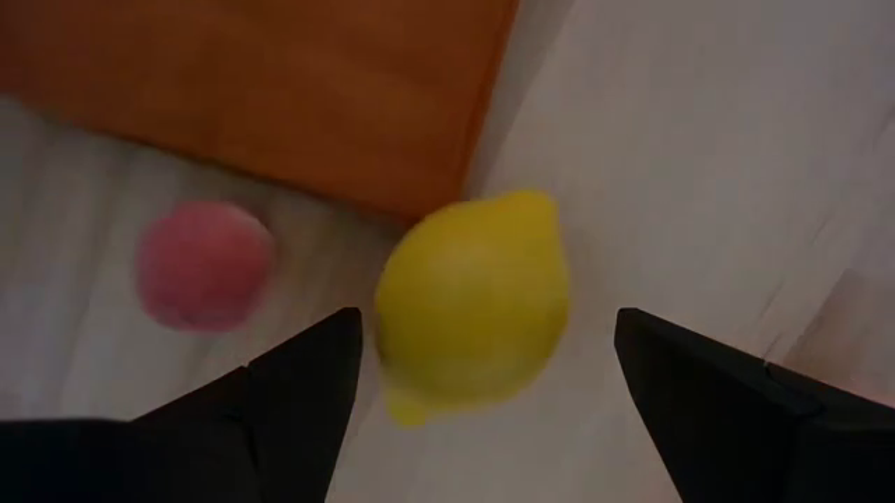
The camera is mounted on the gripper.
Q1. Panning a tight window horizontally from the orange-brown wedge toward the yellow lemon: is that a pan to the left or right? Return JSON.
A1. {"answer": "right"}

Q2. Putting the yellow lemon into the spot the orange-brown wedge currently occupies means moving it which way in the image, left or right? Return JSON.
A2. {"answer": "left"}

